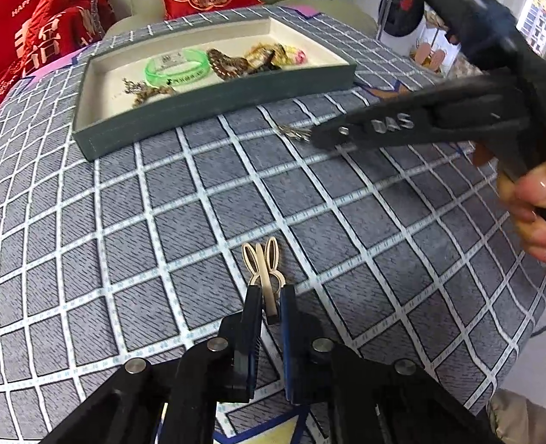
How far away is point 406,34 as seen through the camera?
1.563 metres

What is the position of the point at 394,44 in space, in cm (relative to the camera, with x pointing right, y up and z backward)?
(98.3, 144.3, -162.9)

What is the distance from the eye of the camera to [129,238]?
0.509 ft

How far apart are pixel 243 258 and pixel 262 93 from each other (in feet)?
0.520

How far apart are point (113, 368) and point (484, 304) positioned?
0.829 feet

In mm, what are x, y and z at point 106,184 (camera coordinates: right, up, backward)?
(-130, 30, -177)

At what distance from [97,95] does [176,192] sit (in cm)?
20.4

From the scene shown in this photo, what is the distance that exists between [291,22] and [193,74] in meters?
0.329

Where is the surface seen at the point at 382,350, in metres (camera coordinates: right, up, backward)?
(0.063, -0.073, -0.130)

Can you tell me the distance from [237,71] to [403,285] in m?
0.256

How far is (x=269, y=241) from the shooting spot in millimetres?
160

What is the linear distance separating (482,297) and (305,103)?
23.6 centimetres

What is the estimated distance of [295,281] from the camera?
150 mm

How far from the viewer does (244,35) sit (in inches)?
13.59

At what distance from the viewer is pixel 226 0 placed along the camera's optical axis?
0.780 m

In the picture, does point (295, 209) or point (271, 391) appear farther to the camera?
point (295, 209)

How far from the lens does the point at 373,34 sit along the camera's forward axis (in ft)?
2.484

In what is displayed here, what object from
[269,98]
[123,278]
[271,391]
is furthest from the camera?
[269,98]

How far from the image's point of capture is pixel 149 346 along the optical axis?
0.122 meters

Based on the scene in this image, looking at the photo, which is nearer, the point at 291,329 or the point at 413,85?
the point at 291,329

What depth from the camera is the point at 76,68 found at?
12.05 inches

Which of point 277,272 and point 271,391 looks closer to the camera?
point 271,391

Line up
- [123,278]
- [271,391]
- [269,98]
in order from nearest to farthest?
1. [271,391]
2. [123,278]
3. [269,98]
